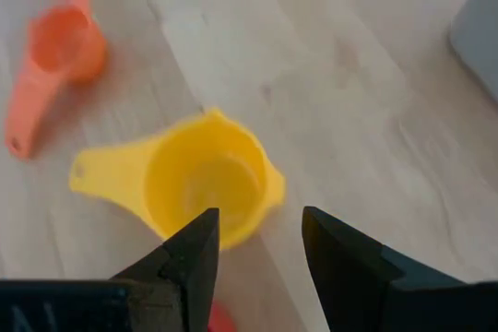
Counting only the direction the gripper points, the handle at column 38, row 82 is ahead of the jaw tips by 5.6 inches.
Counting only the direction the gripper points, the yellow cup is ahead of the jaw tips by 4.1 inches.
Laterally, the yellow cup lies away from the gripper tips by 1.3 inches to the left.
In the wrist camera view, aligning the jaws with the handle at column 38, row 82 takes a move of 6.3 inches to the left and 1.5 inches up.
